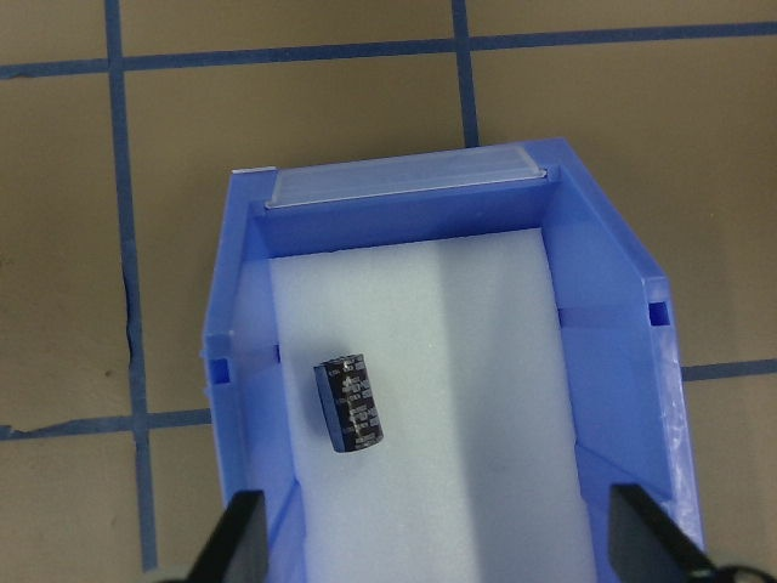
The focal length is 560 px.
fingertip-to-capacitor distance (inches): 7.2
